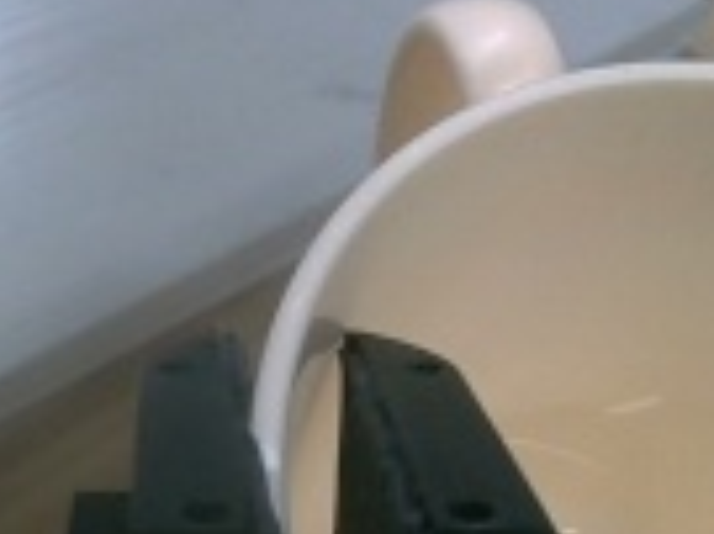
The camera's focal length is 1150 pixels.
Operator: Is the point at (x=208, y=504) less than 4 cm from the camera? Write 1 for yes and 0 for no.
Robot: 0
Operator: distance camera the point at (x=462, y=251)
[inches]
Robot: 6.1 in
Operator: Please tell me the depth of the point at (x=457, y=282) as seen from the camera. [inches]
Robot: 6.3 in
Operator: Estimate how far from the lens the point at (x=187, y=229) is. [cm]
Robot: 21.3 cm
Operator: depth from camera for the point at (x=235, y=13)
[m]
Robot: 0.263 m
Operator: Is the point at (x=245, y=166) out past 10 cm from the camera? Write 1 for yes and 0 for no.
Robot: 1
